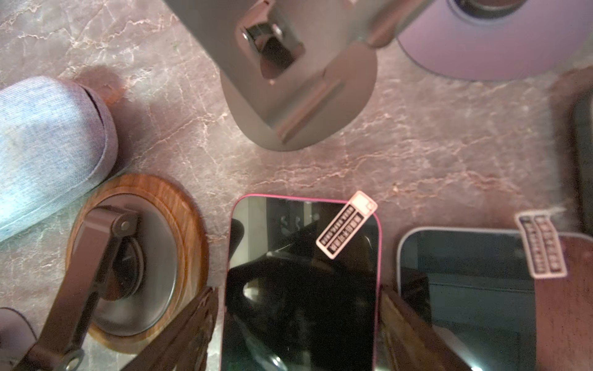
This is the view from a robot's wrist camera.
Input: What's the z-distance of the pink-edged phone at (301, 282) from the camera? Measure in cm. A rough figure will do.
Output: 10 cm
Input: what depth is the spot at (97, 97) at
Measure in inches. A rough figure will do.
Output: 5 in
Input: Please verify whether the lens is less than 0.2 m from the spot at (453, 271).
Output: Yes
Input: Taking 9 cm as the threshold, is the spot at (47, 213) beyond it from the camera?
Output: Yes
